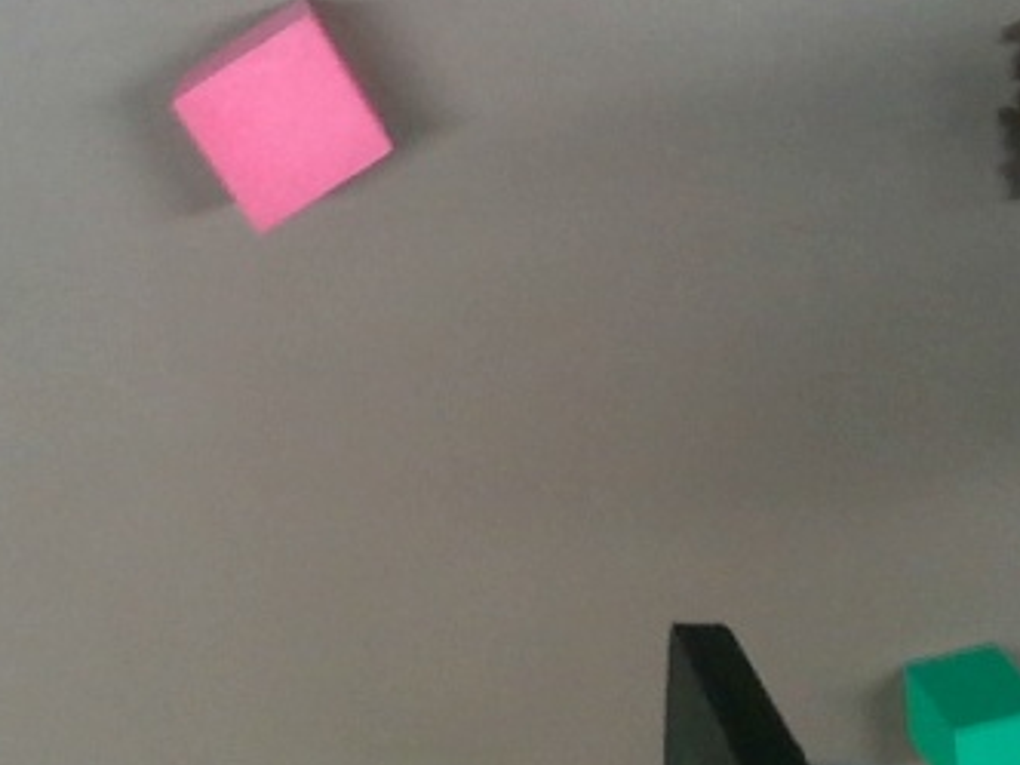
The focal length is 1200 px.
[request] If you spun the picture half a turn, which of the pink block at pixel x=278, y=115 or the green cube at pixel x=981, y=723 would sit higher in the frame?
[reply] the green cube
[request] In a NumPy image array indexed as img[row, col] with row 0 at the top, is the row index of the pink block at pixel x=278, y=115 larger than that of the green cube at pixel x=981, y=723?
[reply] no
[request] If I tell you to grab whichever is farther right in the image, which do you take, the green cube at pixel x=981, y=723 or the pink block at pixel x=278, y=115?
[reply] the green cube
